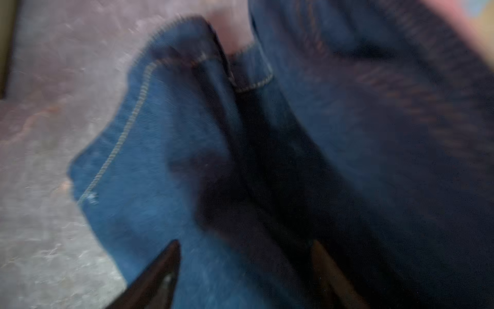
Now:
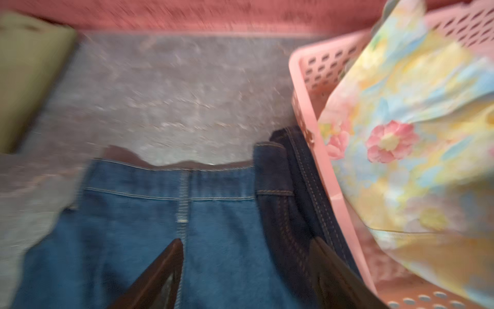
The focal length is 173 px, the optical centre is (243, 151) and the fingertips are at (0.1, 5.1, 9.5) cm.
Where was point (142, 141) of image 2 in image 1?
[117, 51]
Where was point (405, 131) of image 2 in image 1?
out of view
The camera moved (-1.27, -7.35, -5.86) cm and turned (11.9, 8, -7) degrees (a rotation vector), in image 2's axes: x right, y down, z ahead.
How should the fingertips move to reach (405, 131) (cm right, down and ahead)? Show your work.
In image 1: out of view, so can't triangulate
Estimated depth ≈ 19.1 cm
Right of the camera ≈ 17.9 cm
Down from the camera ≈ -2.0 cm
From the fingertips = (right, down, depth) − fingertips = (17.9, -2.0, 19.1) − (0.1, 5.1, 9.5) = (17.8, -7.1, 9.6) cm
If I closed now, would that point be between the fingertips? no
